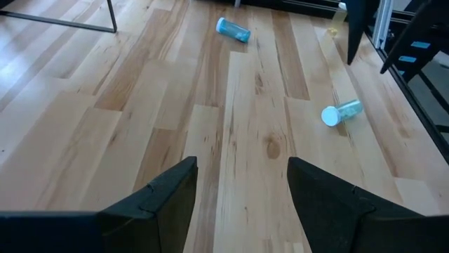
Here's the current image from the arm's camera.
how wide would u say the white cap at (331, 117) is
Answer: approx. 25 millimetres
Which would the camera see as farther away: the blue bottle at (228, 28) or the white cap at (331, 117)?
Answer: the blue bottle
